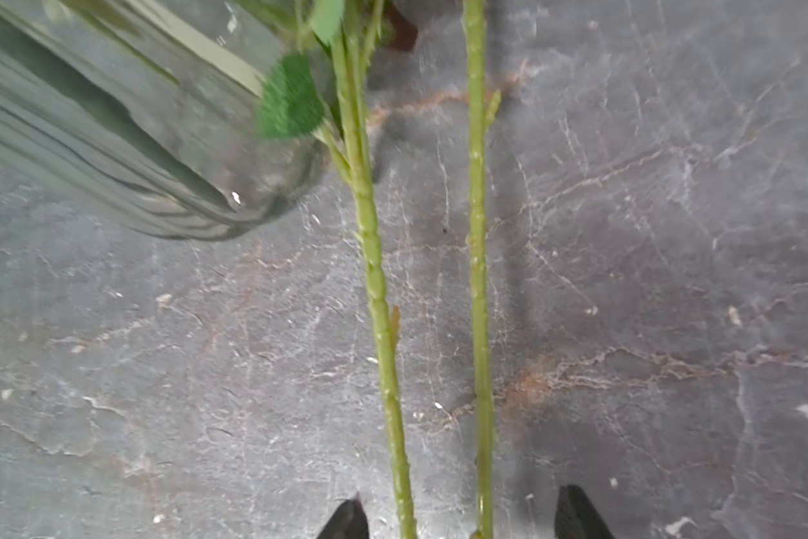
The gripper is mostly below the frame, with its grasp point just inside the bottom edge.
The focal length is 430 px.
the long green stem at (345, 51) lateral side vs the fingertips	Left.
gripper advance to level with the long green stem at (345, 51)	83 millimeters.
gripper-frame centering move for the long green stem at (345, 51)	Left by 34 millimeters; up by 89 millimeters.
